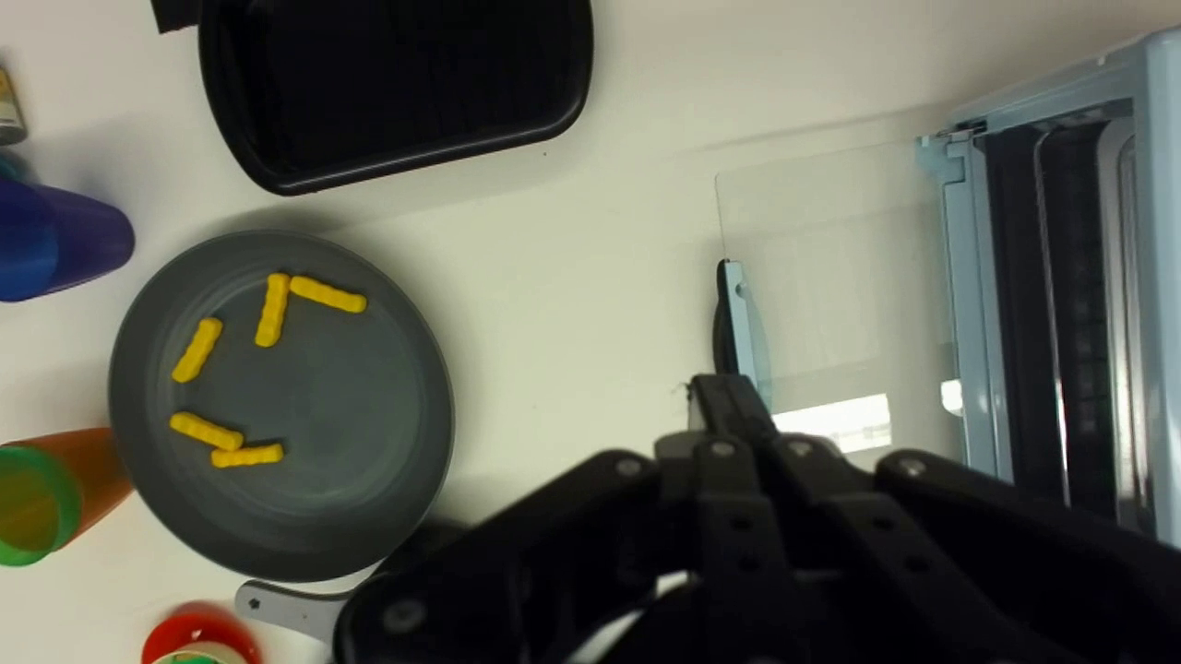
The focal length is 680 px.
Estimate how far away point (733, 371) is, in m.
0.435
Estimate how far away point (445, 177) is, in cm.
46.5
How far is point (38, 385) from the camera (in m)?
0.519
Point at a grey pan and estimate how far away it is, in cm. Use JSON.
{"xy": [338, 393], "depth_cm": 48.8}
